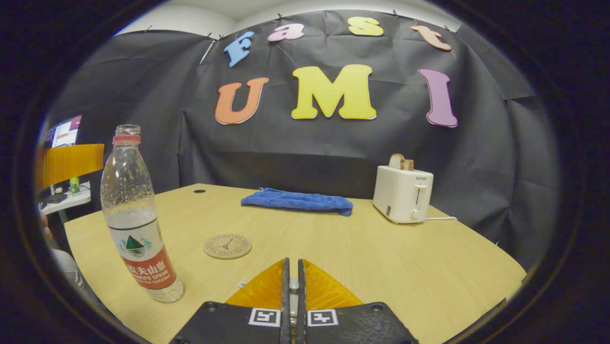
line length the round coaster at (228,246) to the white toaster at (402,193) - 43.8cm.
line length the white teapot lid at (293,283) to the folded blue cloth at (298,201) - 45.3cm.
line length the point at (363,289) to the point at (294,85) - 84.3cm.
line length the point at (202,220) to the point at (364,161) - 59.1cm.
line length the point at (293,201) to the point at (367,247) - 29.3cm.
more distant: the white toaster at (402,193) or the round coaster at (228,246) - The white toaster.
